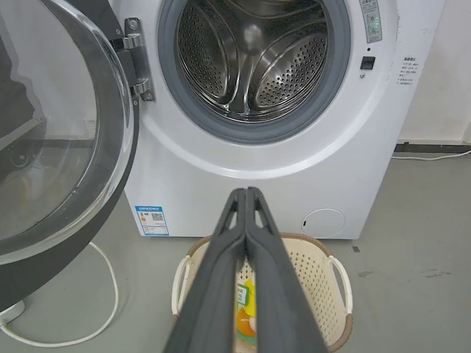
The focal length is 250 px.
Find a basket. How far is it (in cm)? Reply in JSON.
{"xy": [314, 262], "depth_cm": 54.4}
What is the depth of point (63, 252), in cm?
36.4
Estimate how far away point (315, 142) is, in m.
0.538
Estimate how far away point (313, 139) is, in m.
0.535
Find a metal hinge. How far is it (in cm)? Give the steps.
Location: (131, 55)
Edges: (126, 19), (140, 96)
Span in the image = sqrt((140 - 126)**2 + (96 - 19)**2) = 78 px
True span ~ 12.7 cm
Distance = focal length * true span / span in the image = 250 * 12.7 / 78 = 40.7 cm
